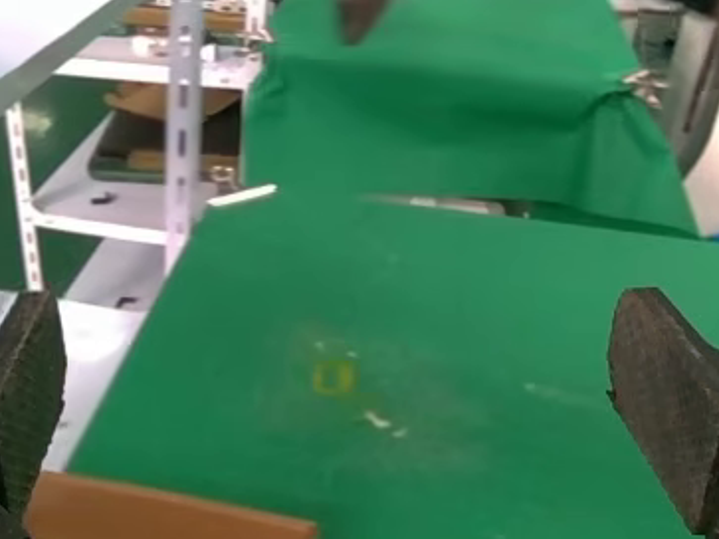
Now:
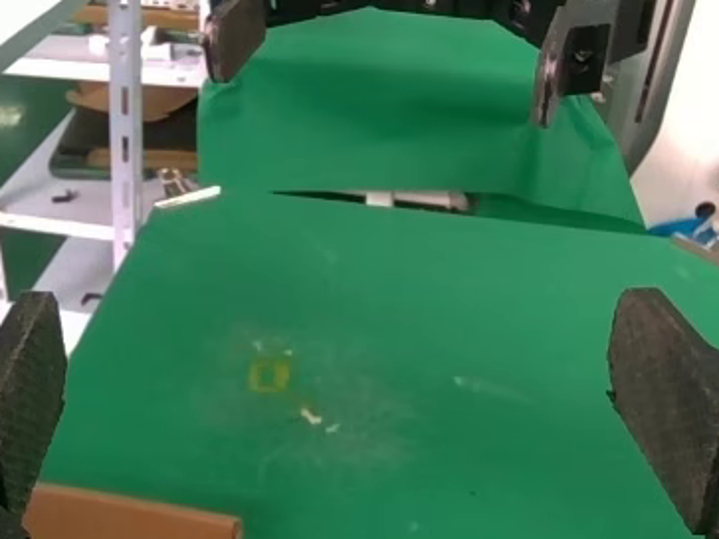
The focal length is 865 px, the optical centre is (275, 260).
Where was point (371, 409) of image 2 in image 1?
[439, 414]
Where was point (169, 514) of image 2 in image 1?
[240, 518]
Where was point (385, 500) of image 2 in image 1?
[457, 509]
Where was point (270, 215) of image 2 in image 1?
[326, 214]
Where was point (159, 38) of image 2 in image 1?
[205, 39]
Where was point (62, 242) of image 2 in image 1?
[98, 244]
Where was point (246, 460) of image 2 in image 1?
[311, 465]
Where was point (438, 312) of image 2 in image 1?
[504, 316]
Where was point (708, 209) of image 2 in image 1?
out of view
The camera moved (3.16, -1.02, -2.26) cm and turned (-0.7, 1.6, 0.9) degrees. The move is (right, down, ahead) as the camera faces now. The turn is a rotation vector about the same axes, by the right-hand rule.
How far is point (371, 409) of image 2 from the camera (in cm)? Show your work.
Same point in image 1: (439, 414)
Lens distortion: small
With the camera's turn undone = (439, 414) rotated by (0.7, -1.6, -0.9) degrees = (416, 400)
Parallax in x = 416 - 371 = 45 px
Pixels from centre = 416 - 275 = 141 px
Depth = (focal length * move right - pixels from centre * move ahead) / parallax = (865 * 3.16 - 141 * (-2.26)) / 45 = (2733.4 - (-318.66)) / 45 = 3052.06 / 45 = 67.8 cm
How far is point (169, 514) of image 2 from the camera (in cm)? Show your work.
Same point in image 1: (240, 518)
Lens distortion: small
With the camera's turn undone = (240, 518) rotated by (0.7, -1.6, -0.9) degrees = (220, 508)
Parallax in x = 220 - 169 = 51 px
Pixels from centre = 220 - 275 = -55 px
Depth = (focal length * move right - pixels from centre * move ahead) / parallax = (865 * 3.16 - (-55) * (-2.26)) / 51 = (2733.4 - 124.3) / 51 = 2609.1 / 51 = 51.2 cm
